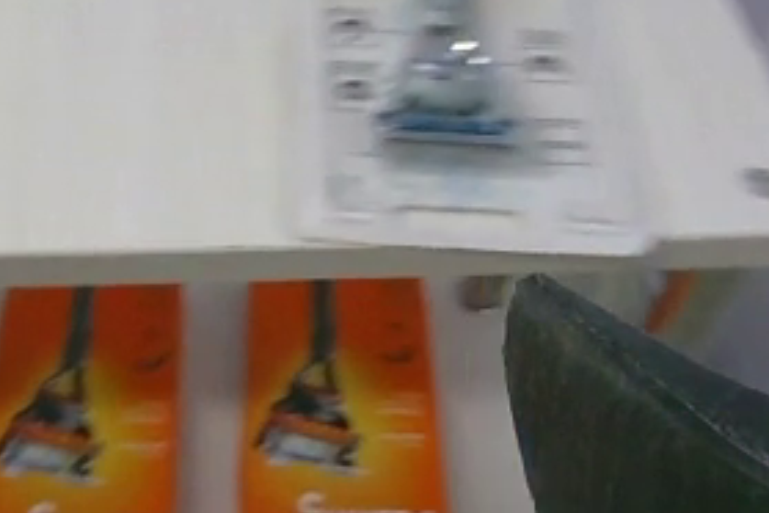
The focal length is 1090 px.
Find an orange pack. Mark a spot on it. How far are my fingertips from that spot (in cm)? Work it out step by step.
Where the fingertips would meet: pixel (186, 297), depth: about 14.9 cm
Orange pack: pixel (343, 450), depth: about 54.3 cm
Forward = object depth - fingertip depth = 54.3 - 14.9 = 39.4 cm
Right of the fingertips: about 6.4 cm
Down from the fingertips: about 12.6 cm
Total distance = sqrt(forward^2 + right^2 + down^2) = sqrt(39.4^2 + 6.4^2 + 12.6^2) = 41.9 cm
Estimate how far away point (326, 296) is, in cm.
60.5
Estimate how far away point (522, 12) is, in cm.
36.4
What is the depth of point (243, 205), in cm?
31.0
